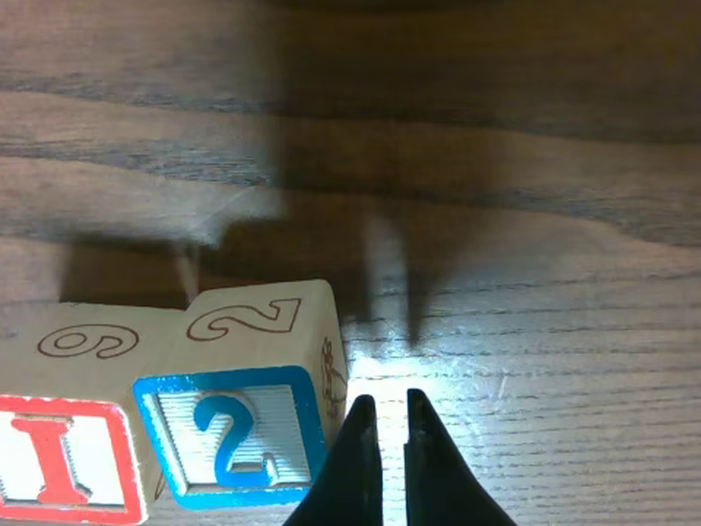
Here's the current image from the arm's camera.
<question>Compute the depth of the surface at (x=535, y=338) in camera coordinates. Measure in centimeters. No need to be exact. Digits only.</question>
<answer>10</answer>
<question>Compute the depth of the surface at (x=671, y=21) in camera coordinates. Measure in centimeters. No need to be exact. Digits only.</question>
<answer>8</answer>
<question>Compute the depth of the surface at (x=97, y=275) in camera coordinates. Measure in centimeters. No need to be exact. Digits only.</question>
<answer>10</answer>
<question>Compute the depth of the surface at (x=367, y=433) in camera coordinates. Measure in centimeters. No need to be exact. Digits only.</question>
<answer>8</answer>
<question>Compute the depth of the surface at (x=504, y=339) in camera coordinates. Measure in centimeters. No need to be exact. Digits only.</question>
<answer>10</answer>
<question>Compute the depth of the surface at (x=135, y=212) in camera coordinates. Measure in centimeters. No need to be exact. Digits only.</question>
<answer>10</answer>
